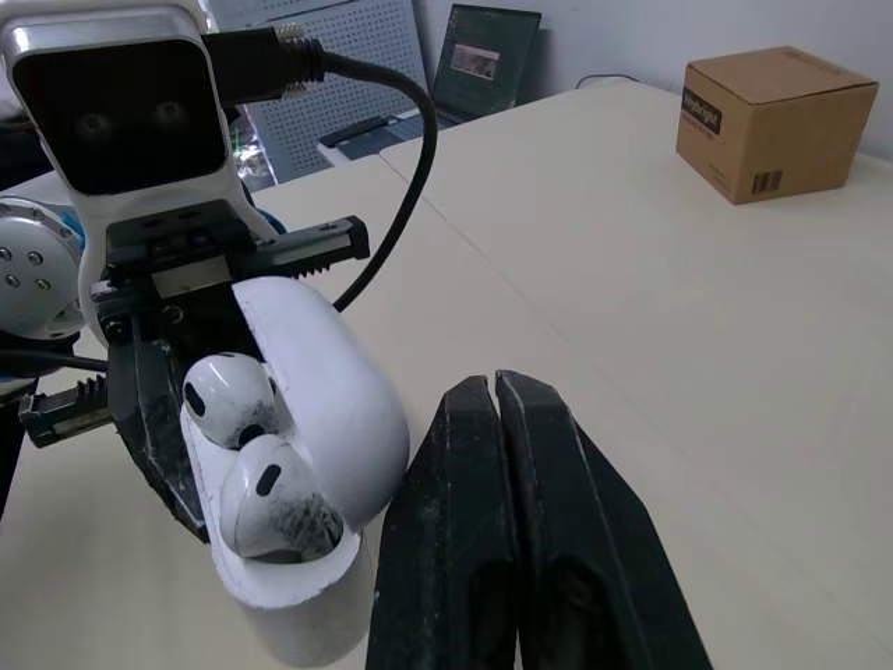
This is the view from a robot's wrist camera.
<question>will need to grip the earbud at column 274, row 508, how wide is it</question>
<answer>13 mm</answer>
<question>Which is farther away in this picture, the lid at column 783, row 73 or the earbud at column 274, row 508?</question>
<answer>the lid</answer>
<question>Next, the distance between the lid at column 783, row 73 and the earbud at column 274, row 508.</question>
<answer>583 mm</answer>
